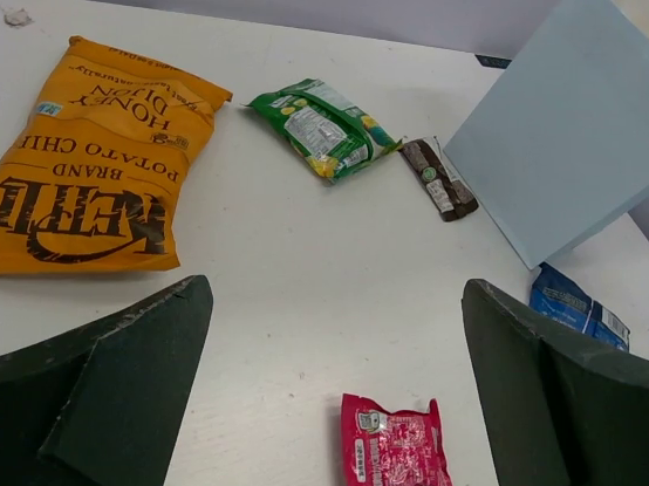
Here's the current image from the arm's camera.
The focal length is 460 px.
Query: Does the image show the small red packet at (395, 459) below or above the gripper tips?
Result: below
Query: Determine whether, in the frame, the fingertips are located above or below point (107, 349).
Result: above
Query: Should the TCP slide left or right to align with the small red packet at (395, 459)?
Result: right
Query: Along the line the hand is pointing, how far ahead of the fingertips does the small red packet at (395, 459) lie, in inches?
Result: 0.5in
